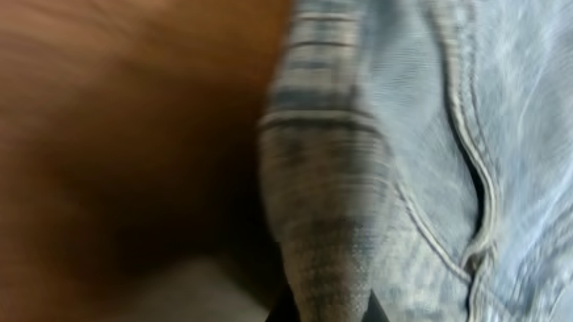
From the viewpoint of this photo, point x=438, y=229 is 0.145 m away.
Measured in 3D, the distance from point x=192, y=170 to point x=532, y=134 is 0.143 m.
The distance between the lens and point x=19, y=23 is 0.078 m.
Point x=425, y=79 appears at a camera distance of 0.127 m.
The distance from the camera to point x=192, y=170 comes out to 0.099 m.
